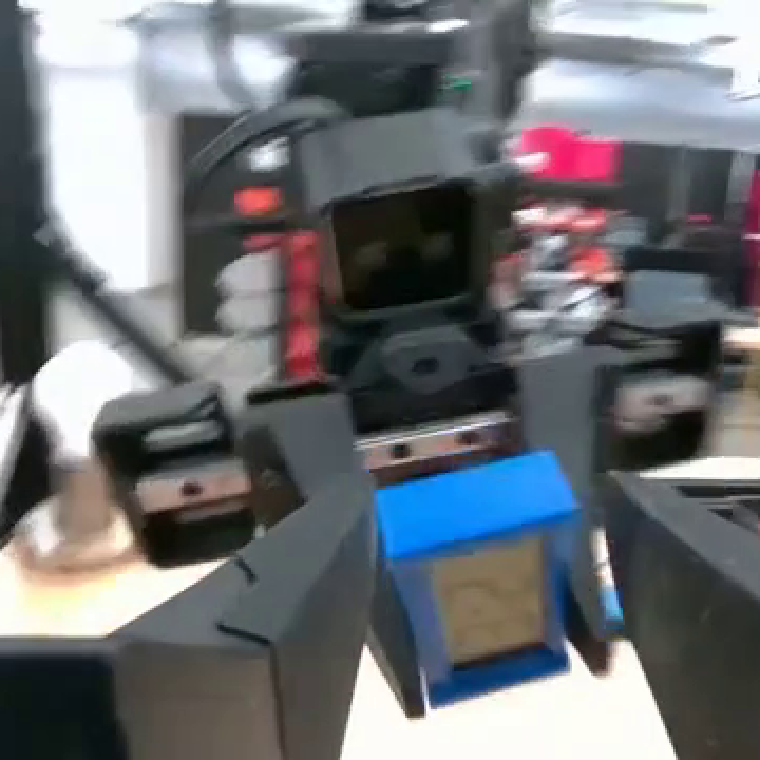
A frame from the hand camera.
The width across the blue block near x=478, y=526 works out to 29 millimeters.
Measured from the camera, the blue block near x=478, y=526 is 103 millimeters away.
